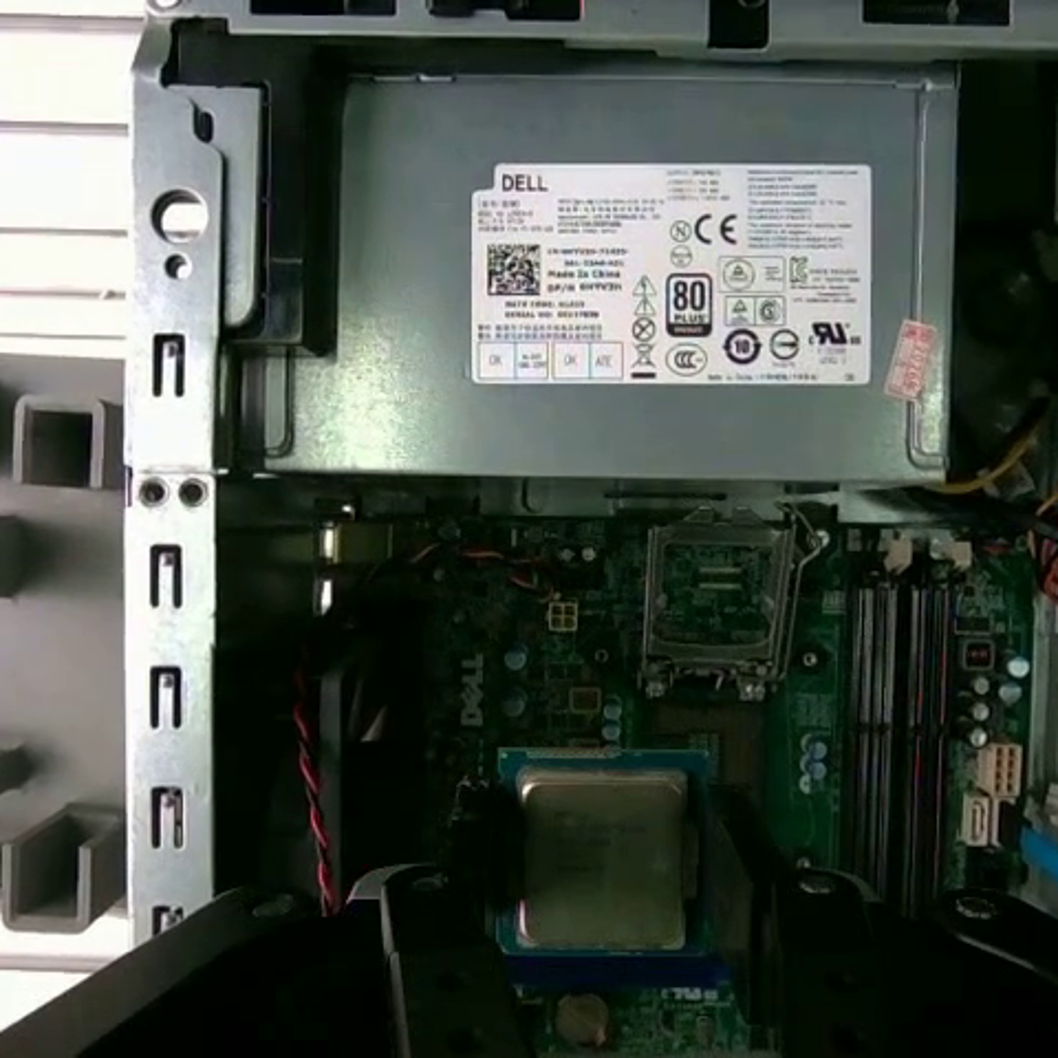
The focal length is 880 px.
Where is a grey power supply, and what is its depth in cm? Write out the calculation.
Location: (622, 243)
Endpoints: (339, 264), (947, 278)
Size in the image = sqrt((947 - 339)^2 + (278 - 264)^2) = 608 px
Physical size ≈ 11.9 cm
Depth = focal length * physical size / size in the image = 880 * 11.9 / 608 = 17.2 cm
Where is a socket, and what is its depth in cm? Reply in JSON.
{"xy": [719, 596], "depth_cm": 31.4}
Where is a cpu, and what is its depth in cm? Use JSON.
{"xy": [605, 849], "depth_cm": 15.9}
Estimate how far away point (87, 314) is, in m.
0.33
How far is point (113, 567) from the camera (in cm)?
32.7
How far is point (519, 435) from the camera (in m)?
0.17
